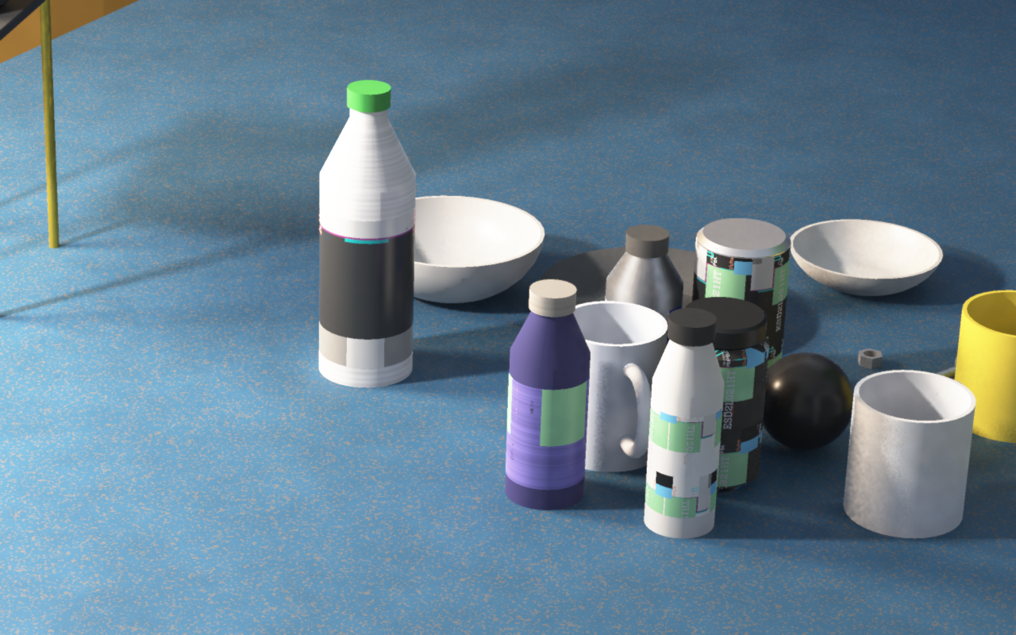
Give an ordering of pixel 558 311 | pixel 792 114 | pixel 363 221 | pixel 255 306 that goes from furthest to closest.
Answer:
1. pixel 792 114
2. pixel 255 306
3. pixel 363 221
4. pixel 558 311

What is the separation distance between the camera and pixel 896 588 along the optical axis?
5.524 ft

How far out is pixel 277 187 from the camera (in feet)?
7.434

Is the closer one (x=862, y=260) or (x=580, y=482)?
(x=580, y=482)

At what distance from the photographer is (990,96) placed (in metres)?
2.536

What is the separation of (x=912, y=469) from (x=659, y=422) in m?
0.166

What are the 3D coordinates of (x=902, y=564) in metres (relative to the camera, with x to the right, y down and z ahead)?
(0.250, 0.156, 1.712)

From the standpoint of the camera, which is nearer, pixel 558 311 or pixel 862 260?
pixel 558 311

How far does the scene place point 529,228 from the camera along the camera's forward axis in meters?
2.099

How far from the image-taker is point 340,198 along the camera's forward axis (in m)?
1.867

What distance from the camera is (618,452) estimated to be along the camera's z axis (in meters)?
1.809

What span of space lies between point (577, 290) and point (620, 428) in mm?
280

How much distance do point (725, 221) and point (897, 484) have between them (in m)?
0.265

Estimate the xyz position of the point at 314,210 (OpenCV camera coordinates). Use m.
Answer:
(-0.159, -0.088, 2.222)

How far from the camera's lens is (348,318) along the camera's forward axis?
1.901 meters

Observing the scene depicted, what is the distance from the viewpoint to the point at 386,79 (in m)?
2.524

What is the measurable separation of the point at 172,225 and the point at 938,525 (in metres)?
0.733

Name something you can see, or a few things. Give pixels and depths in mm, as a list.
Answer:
- bottle [548,402]: 1730 mm
